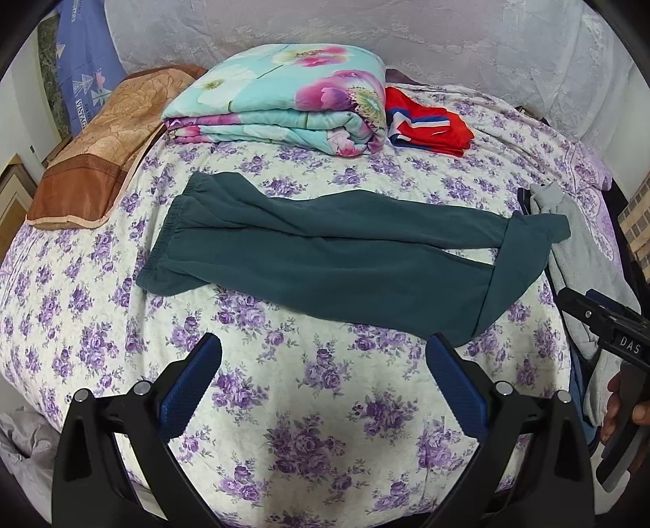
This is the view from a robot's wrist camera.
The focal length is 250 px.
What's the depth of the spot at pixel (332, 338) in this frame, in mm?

Roughly 261 mm from the viewpoint.

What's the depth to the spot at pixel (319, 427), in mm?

210 mm from the camera.

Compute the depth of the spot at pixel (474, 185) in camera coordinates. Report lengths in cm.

Looks like 43.3 cm.

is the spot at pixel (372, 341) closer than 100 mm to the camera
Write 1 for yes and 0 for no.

0

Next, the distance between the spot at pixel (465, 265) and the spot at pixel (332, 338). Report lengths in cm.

Best guess: 22.4 cm.

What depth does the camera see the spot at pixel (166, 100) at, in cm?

It's about 43.8 cm away.

